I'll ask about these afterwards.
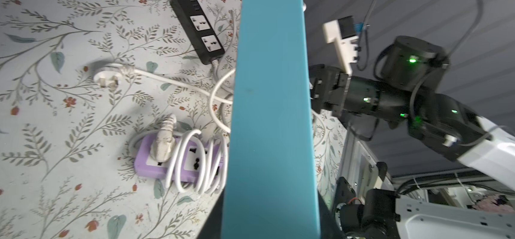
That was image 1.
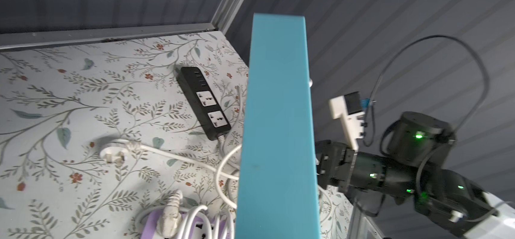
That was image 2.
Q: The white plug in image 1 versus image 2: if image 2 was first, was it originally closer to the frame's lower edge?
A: yes
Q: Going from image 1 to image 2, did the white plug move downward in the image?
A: yes
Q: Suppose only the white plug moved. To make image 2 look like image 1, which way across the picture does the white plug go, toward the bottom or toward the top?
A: toward the top
